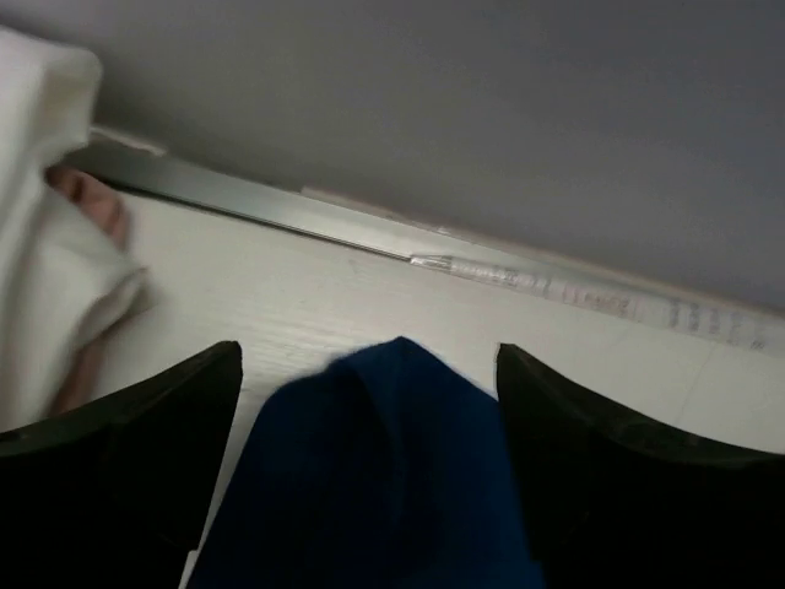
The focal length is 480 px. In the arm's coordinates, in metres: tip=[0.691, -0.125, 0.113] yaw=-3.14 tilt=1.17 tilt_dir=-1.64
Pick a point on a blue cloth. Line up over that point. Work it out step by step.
Blue cloth: pixel (372, 481)
Where the gripper would land: (344, 381)
Error right in the picture ≈ 0.013 m
Error up in the picture ≈ -0.044 m
Picture right, in the arm's axes = (cos(yaw), sin(yaw)) = (cos(-3.14), sin(-3.14)) = (-1.000, -0.002)
Picture up, in the arm's axes = (-sin(yaw), cos(yaw)) = (0.002, -1.000)
Move = error right × picture right + error up × picture up = 0.013 × (-1.000, -0.002) + (-0.044) × (0.002, -1.000) = (-0.013, 0.044) m
Goal = tip + move = (0.691, -0.125) + (-0.013, 0.044) = (0.678, -0.081) m
Length of the move = √((-0.013)² + 0.044²) = 0.046 m
Lined up to begin with (within 0.02 m)? 0.046 ≥ 0.02, so no
